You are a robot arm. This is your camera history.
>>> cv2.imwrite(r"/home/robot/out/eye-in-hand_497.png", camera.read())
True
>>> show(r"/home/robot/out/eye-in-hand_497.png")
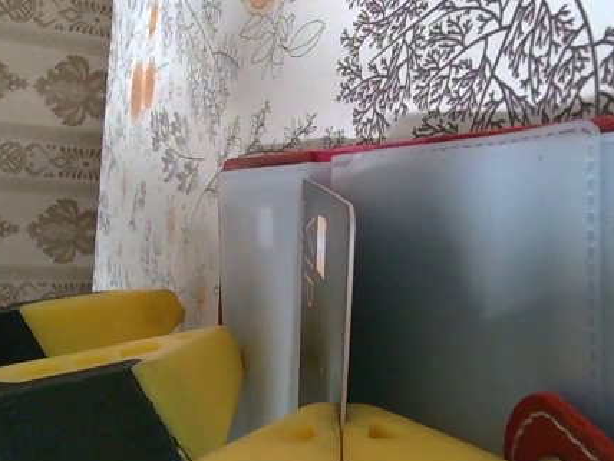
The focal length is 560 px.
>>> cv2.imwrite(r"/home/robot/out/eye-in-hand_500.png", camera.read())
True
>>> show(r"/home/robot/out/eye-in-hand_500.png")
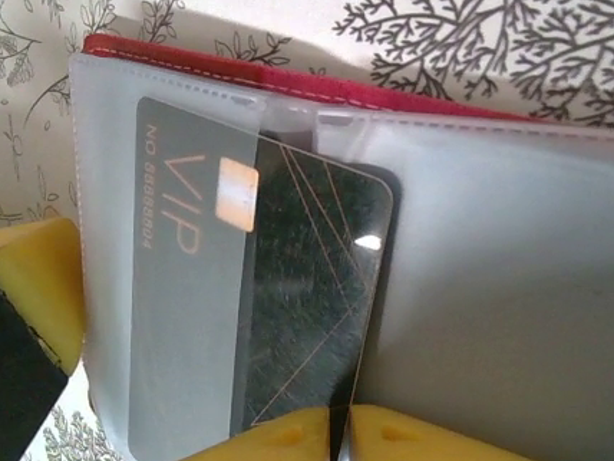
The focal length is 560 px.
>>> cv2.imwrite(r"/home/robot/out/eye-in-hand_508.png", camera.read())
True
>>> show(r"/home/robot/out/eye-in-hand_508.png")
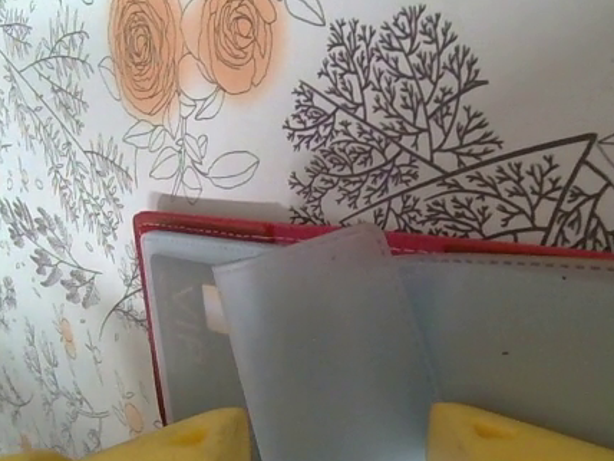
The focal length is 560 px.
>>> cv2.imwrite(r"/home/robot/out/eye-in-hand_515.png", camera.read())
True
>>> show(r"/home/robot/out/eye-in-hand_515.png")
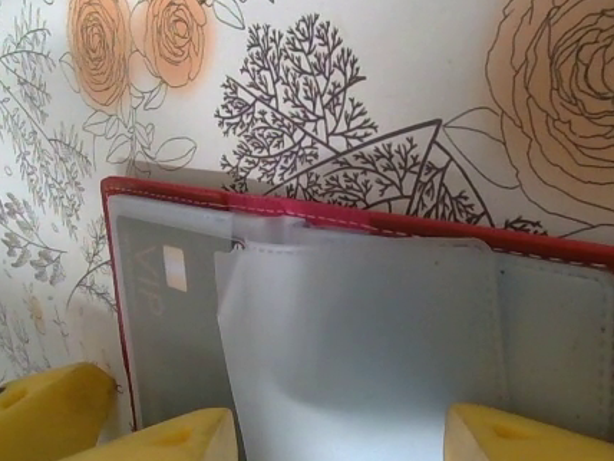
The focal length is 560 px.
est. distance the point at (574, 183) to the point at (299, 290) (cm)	5
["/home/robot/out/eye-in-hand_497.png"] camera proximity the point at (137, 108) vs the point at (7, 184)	point at (137, 108)
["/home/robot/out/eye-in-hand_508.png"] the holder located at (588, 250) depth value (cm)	8
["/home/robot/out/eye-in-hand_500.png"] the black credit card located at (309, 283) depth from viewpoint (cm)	9
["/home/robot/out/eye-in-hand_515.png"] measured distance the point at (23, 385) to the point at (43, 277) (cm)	5
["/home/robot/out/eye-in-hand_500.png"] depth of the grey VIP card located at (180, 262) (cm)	11
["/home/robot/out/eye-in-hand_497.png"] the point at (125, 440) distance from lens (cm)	13
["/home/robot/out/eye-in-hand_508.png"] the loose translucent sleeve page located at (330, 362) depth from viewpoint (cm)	10
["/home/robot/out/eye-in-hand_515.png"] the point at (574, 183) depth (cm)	8
